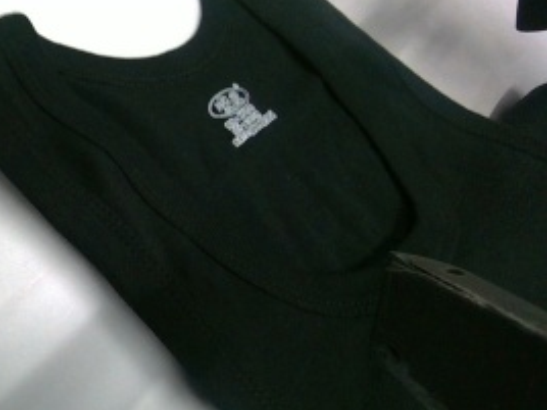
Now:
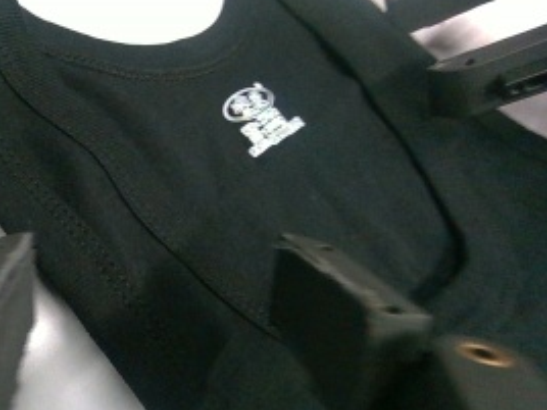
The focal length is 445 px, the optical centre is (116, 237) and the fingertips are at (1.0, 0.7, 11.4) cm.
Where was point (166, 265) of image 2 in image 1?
[173, 237]
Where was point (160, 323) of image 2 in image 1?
[174, 282]
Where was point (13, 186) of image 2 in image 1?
[47, 181]
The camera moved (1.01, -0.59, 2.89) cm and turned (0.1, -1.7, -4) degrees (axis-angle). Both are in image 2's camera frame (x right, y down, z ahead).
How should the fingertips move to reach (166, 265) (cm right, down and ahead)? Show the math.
In image 1: (173, 237)
Lens distortion: small
Corrected for the turn = (173, 237) rotated by (-0.1, 1.7, 4) degrees = (186, 242)
Disparity in y = 242 − 265 = -23 px
Pixels from centre = 242 − 237 = 5 px
Depth = (focal length × move down − pixels from centre × move ahead) / disparity = (445 × (-0.59) − 5 × 2.89) / (-23) = (-262.55 − 14.45) / (-23) = -277 / (-23) = 12.0 cm
Right of the camera = (x − centre x) × depth / focal length = (166 − 116) × 12.0 / 445 = 1.3 cm
Down from the camera = (y − centre y) × depth / focal length = (265 − 237) × 12.0 / 445 = 0.8 cm
From the fingertips = (right, down, depth) − fingertips = (1.3, 0.8, 12.0) − (1.0, 0.7, 11.4) = (0.3, 0.1, 0.6) cm
Is that point where the fingertips would close? maybe
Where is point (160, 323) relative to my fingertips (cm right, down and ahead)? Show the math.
In image 1: (174, 282)
Lens distortion: small
Corrected for the turn = (174, 282) rotated by (-0.1, 1.7, 4) degrees = (184, 287)
Disparity in y = 287 − 323 = -36 px
Pixels from centre = 287 − 237 = 50 px
Depth = (focal length × move down − pixels from centre × move ahead) / disparity = (445 × (-0.59) − 50 × 2.89) / (-36) = (-262.55 − 144.5) / (-36) = -407.05 / (-36) = 11.3 cm
Right of the camera = (x − centre x) × depth / focal length = (160 − 116) × 11.3 / 445 = 1.1 cm
Down from the camera = (y − centre y) × depth / focal length = (323 − 237) × 11.3 / 445 = 2.2 cm
From the fingertips = (right, down, depth) − fingertips = (1.1, 2.2, 11.3) − (1.0, 0.7, 11.4) = (0.1, 1.5, -0.1) cm
Is that point where the fingertips would close? maybe
